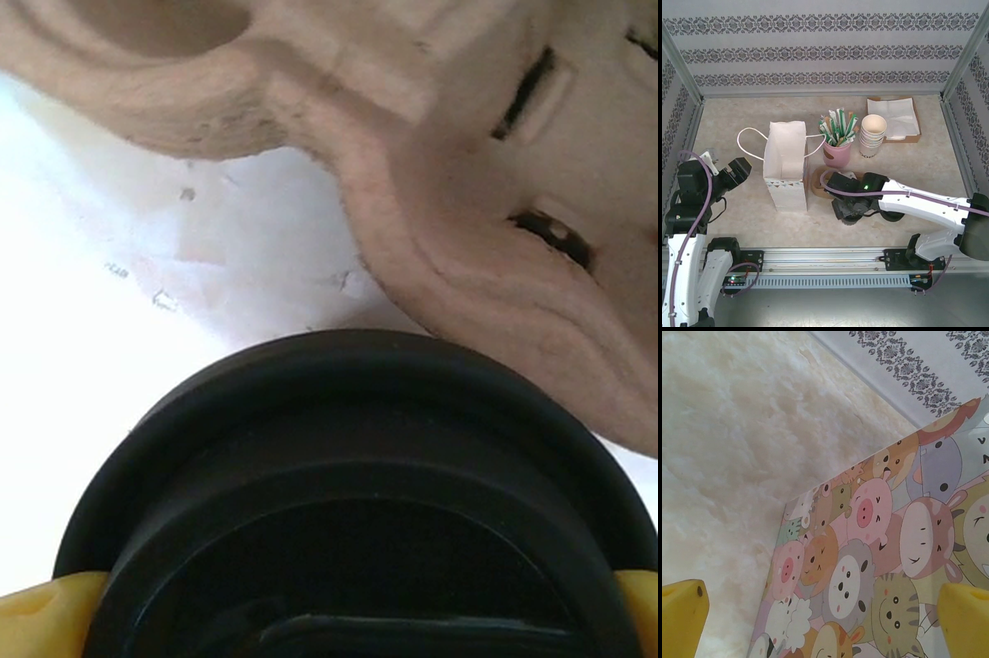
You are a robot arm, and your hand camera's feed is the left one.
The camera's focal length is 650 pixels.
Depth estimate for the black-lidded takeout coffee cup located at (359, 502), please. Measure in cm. Roughly 7.8 centimetres.
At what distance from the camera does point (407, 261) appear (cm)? It's 10.2 centimetres away.
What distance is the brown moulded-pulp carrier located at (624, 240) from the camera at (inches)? Maybe 5.5 inches.
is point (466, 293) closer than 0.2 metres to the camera Yes.
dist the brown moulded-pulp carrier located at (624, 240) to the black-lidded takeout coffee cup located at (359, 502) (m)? approx 0.097 metres
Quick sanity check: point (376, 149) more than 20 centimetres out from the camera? No.
